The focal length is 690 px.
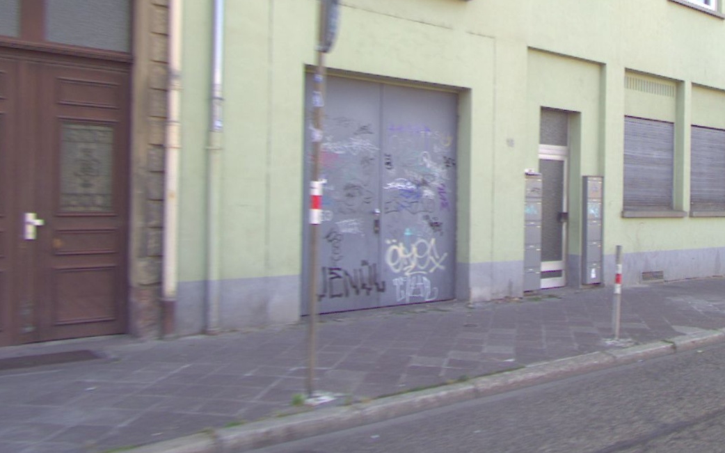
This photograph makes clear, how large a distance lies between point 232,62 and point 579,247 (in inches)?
239

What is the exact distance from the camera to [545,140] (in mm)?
10338

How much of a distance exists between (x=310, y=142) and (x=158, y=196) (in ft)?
6.17

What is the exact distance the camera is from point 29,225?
22.2 feet

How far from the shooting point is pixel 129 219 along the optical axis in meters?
7.27

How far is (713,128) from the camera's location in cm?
1262

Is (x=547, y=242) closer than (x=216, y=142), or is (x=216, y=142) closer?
(x=216, y=142)

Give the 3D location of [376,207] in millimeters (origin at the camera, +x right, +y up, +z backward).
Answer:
(190, 237, -8695)

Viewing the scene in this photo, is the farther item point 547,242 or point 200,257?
point 547,242

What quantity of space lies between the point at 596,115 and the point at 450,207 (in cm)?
318

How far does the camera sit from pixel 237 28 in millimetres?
7420

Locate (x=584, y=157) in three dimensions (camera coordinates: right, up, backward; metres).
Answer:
(3.52, 1.04, -10.55)

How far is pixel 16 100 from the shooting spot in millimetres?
6749

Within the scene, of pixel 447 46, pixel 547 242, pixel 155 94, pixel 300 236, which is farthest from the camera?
pixel 547 242

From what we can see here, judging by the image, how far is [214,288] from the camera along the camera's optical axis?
730cm

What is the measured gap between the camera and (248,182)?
7.57m

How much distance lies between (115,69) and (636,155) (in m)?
8.29

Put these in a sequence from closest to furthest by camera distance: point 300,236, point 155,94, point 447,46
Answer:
point 155,94, point 300,236, point 447,46

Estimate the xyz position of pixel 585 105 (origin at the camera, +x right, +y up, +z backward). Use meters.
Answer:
(3.51, 1.84, -10.47)

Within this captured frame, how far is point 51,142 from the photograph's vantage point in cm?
691

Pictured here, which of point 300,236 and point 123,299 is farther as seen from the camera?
point 300,236

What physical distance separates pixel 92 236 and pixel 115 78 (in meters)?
1.50

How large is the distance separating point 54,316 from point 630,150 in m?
8.77
